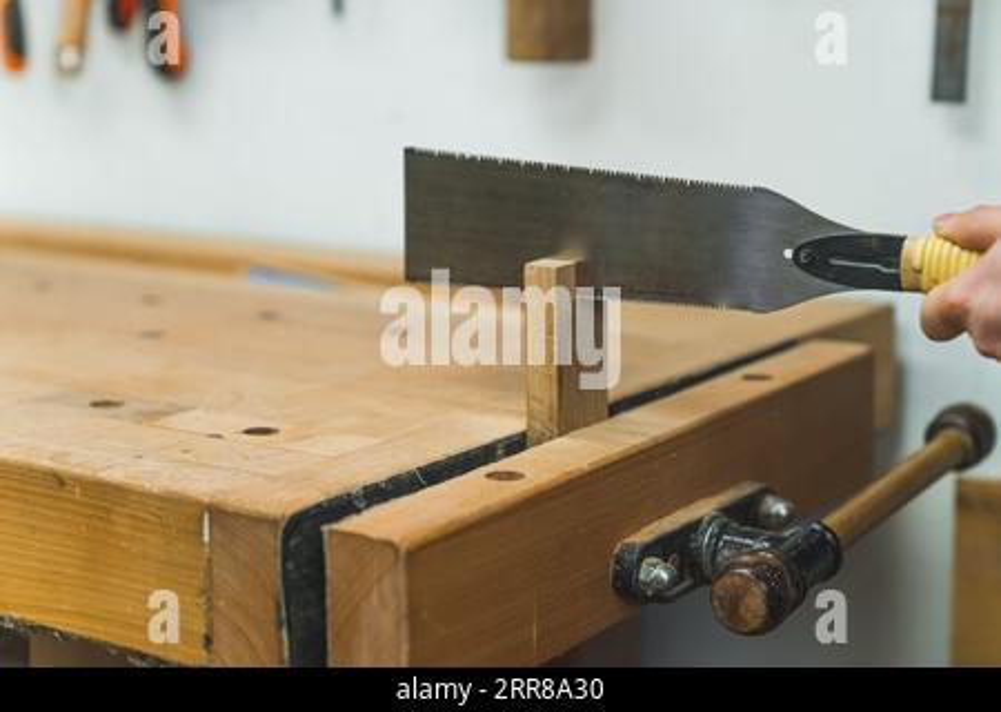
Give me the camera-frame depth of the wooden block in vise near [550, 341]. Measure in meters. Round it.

1.59 m

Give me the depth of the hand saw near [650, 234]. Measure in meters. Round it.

1.62 m

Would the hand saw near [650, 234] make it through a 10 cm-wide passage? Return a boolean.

true

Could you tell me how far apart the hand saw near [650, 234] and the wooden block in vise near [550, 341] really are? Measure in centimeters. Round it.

10 cm

